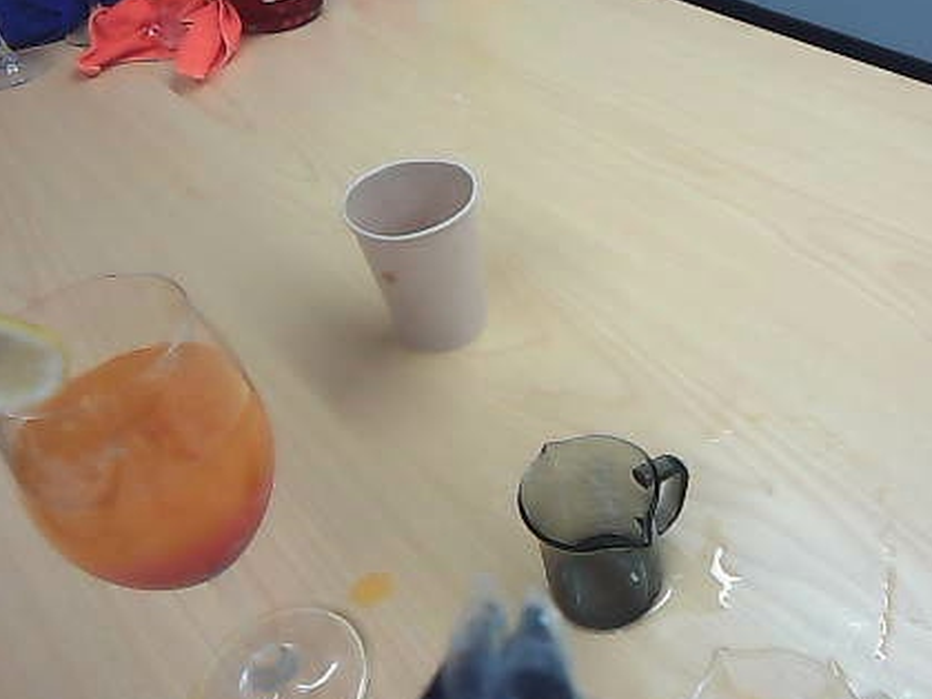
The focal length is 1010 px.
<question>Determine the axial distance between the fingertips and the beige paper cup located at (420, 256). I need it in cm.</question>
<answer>Estimated 37.9 cm.</answer>
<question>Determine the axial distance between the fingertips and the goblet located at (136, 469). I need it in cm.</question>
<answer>Estimated 16.1 cm.</answer>
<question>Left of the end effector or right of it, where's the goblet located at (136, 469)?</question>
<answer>For the goblet located at (136, 469), it's left.</answer>
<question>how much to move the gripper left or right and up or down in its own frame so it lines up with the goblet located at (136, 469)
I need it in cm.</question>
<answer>To center the goblet located at (136, 469) on the tool axis, the gripper moves 13.8 cm left and 14.2 cm down.</answer>
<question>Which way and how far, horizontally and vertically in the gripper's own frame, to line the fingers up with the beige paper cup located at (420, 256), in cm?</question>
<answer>The gripper should go 9.7 cm left and 20.5 cm down.</answer>
